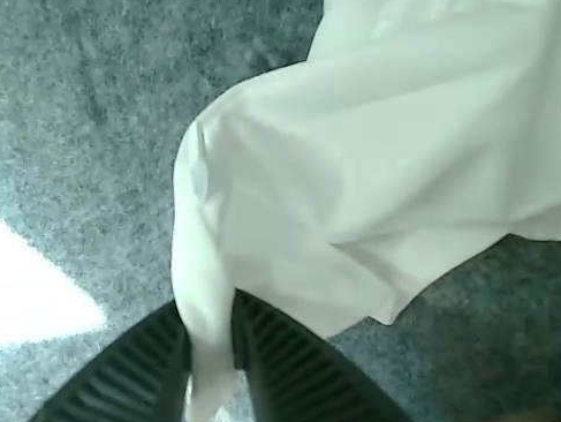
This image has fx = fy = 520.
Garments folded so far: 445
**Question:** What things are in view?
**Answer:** A crumpled white cloth, two dark ribbed gripper fingers, a speckled grey surface and a bright white patch at the left.

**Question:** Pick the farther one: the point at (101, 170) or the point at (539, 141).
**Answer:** the point at (101, 170)

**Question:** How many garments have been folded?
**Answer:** 445 garments

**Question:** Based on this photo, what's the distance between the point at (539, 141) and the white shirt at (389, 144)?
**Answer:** 0.042 m

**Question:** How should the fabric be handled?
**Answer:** Grip it firmly by an edge and lift slowly so it can unfold without snagging.

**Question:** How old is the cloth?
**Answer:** I can't tell its age from a photo.

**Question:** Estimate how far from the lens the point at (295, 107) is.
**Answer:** 0.140 m

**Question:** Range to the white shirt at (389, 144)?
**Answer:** 0.141 m

